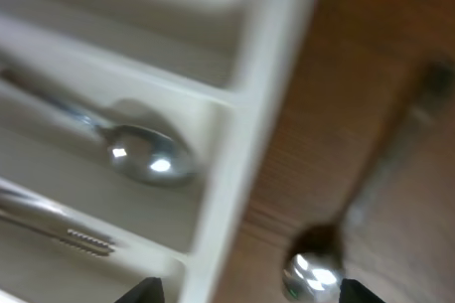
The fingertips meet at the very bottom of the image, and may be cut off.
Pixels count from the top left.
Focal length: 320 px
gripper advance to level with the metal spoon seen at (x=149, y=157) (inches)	5.6
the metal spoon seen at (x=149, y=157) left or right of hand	left
